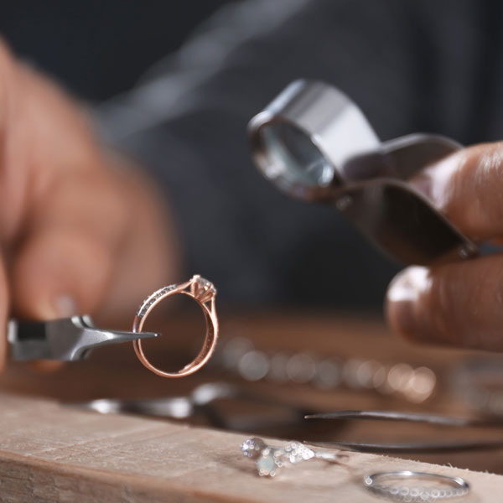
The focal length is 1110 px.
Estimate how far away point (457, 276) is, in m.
0.269
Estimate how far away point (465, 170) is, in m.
0.254
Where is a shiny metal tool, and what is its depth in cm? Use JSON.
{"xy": [355, 171], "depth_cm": 25.7}
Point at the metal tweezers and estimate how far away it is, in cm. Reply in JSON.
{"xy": [63, 338], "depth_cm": 24.8}
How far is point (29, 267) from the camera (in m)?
0.325
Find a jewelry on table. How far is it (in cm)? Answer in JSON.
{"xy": [282, 455], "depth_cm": 20.6}
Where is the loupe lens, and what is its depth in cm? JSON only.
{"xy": [293, 156], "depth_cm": 27.1}
